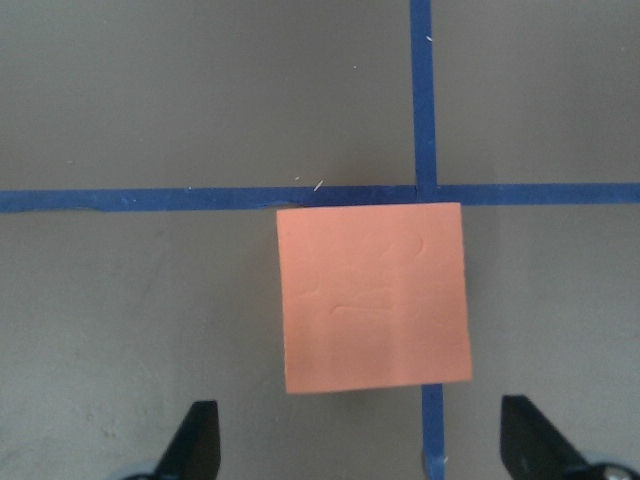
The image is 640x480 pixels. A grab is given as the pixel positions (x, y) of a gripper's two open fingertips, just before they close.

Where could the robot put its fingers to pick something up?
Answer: [[310, 184], [408, 390]]

